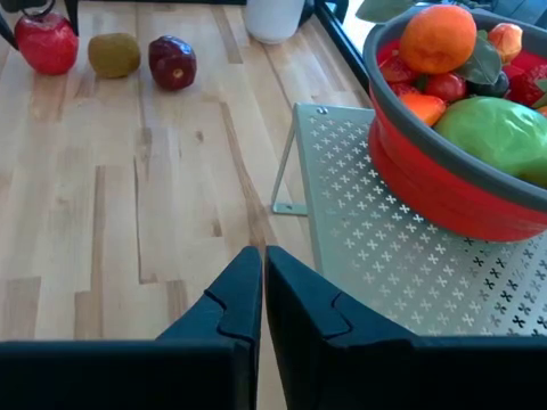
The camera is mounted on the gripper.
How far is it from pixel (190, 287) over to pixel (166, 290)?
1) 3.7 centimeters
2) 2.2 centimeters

2) 2.2 centimeters

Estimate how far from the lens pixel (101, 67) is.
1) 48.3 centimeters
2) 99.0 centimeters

1) 48.3 centimeters

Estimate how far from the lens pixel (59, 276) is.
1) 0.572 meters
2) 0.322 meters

2) 0.322 meters

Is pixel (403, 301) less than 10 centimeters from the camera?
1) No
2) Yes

1) No

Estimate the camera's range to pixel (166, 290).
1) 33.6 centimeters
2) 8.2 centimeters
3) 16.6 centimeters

1) 33.6 centimeters

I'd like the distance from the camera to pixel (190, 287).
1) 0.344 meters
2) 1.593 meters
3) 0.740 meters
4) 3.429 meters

1) 0.344 meters

